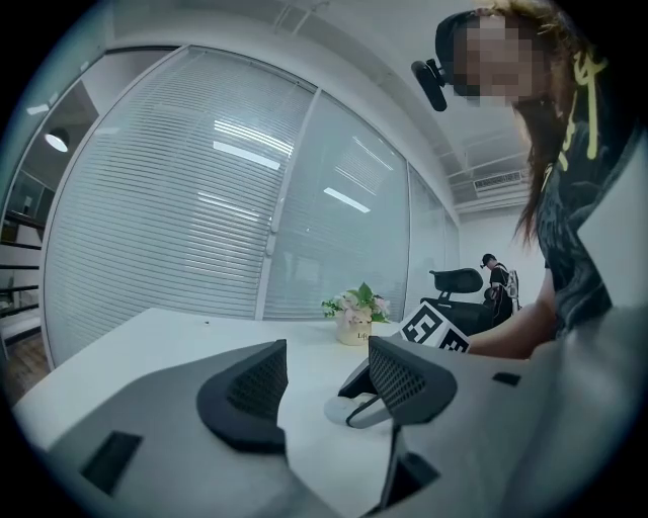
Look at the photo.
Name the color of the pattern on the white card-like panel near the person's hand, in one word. Black
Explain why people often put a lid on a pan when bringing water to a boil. A lid traps heat and steam, so the water boils sooner and less energy is used.
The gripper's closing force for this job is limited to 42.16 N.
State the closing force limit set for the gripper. The gripper's closing force is limited to 42.16 N.
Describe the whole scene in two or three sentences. A dark-tipped gripper reaches over a white table in a bright office-like room, with a small pot of pink and white flowers ahead of it. A long-haired person in a dark patterned top and a cap leans in on the right, and another person stands in the background near a black chair. Tall glass panels with blinds line the left side.
Range to the flower pot @ column 354, row 316? Use centimetres. Answer in a sentence. Its depth is about 43.1 centimeters.
